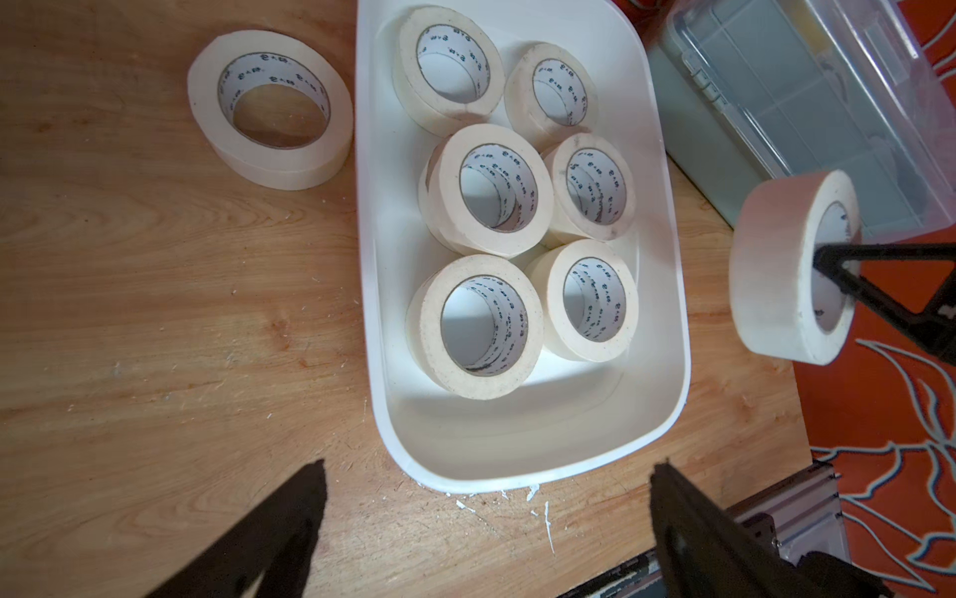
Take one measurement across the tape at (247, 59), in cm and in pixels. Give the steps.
Actual size ≈ 11.8 cm
Edges: (222, 158), (322, 58)
Apparent size = sqrt((322 - 222)^2 + (158 - 58)^2) = 141 px
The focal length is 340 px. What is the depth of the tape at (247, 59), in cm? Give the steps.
Distance from the camera = focal length * actual size / apparent size = 340 * 11.8 / 141 = 28.5 cm
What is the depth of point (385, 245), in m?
0.326
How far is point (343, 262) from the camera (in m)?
0.313
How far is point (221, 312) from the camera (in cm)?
27.0
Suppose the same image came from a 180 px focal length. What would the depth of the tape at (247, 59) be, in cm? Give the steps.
Distance from the camera = focal length * actual size / apparent size = 180 * 11.8 / 141 = 15.1 cm
